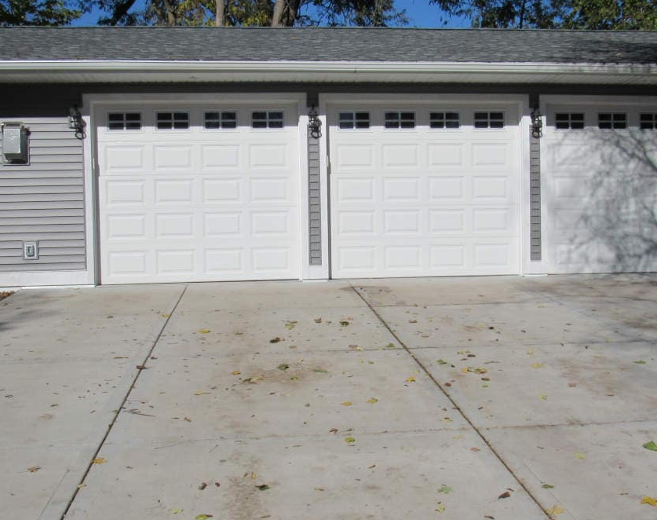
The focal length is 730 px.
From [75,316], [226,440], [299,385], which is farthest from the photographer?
[75,316]

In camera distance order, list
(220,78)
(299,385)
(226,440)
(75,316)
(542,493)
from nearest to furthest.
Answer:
1. (542,493)
2. (226,440)
3. (299,385)
4. (75,316)
5. (220,78)

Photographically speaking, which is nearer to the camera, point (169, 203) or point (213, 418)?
point (213, 418)

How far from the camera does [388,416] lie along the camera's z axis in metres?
4.20

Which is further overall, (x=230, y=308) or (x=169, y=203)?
(x=169, y=203)

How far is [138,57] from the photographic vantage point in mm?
8614

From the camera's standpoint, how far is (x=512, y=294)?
8.07 m

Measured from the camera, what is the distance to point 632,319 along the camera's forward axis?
6.70 m

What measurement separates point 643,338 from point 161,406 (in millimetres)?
3919

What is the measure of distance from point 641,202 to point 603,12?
23.8 ft

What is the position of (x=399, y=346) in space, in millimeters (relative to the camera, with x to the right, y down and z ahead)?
(564, 686, 5817)

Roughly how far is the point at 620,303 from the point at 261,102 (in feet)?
15.9

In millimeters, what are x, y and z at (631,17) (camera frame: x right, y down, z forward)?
(6274, -5014, 14861)

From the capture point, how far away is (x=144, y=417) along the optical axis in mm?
4269

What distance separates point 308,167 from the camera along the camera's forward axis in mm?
9092

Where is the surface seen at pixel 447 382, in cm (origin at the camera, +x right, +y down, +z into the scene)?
(79, 81, 485)

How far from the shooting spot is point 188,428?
406cm

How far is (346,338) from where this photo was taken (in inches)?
239

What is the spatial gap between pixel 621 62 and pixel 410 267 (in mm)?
3639

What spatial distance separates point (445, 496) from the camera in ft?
10.4

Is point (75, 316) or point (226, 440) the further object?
point (75, 316)

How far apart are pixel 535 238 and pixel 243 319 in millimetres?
4403

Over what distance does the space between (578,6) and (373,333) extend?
42.5 ft
